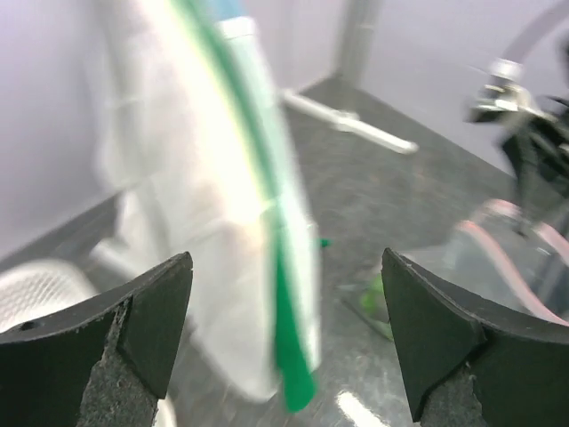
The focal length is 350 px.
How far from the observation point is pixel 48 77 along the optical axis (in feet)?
1.600

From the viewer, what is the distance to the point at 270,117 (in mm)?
214

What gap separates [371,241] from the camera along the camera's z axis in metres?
0.682

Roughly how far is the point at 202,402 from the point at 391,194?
540 mm

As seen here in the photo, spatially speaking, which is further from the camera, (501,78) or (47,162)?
(47,162)

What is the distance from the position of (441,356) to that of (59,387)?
0.285 ft

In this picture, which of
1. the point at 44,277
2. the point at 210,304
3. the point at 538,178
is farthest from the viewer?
the point at 44,277

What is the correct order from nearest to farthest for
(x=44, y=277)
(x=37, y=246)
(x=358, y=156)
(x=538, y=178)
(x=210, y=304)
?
(x=210, y=304)
(x=538, y=178)
(x=44, y=277)
(x=37, y=246)
(x=358, y=156)

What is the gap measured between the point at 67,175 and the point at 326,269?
485 mm

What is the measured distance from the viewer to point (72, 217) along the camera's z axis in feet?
2.113

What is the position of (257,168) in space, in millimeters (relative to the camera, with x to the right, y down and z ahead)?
(-19, -27, 204)

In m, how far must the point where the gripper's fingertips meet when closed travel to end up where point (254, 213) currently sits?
0.059

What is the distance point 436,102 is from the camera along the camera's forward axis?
926 millimetres

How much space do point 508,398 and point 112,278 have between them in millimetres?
621

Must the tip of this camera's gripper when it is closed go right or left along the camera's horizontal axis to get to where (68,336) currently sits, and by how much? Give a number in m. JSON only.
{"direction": "left", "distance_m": 0.042}

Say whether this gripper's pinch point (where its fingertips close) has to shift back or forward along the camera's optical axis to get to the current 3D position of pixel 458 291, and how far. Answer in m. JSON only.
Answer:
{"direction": "back", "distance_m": 0.050}

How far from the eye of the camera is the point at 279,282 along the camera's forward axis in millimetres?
229

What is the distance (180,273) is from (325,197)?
615 millimetres

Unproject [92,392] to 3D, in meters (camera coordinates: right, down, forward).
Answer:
(-0.043, 0.039, 0.075)

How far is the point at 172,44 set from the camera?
0.722 ft

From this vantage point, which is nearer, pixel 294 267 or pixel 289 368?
pixel 294 267

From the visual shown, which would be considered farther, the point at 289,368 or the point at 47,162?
the point at 47,162

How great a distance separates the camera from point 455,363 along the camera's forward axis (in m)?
0.082

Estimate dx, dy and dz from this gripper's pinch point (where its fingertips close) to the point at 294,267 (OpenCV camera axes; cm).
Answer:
(0.5, 1.6, 7.9)

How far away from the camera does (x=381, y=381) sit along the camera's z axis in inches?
20.76

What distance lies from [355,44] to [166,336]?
3.441ft

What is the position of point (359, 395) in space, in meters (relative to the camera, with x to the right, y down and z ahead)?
(0.104, 0.267, 0.512)
